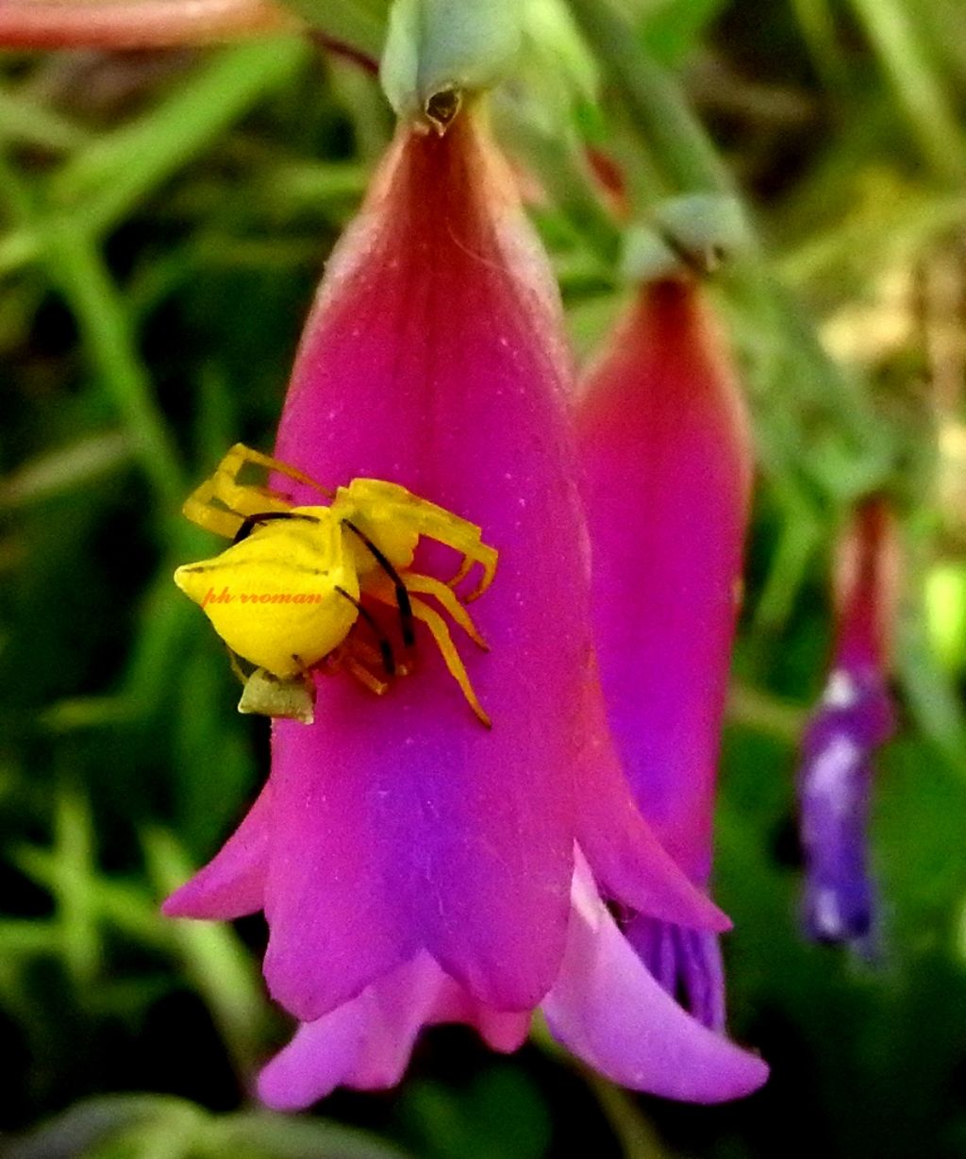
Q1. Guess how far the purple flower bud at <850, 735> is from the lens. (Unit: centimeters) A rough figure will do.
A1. 12

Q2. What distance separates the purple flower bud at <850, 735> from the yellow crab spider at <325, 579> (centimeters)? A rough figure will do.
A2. 4

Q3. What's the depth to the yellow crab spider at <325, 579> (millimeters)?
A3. 86

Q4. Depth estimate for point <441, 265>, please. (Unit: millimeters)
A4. 89

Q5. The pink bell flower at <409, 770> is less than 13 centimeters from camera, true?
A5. Yes

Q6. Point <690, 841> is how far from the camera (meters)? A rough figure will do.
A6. 0.10

